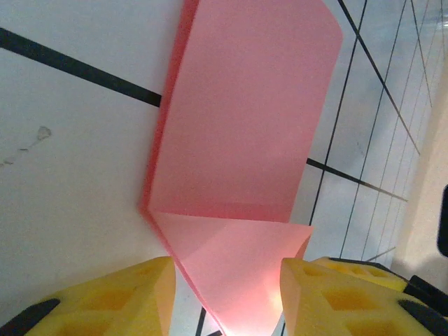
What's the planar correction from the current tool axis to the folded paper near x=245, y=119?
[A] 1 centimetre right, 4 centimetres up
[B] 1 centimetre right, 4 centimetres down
[A]
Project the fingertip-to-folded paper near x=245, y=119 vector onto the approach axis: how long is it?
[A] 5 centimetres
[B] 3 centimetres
[A]
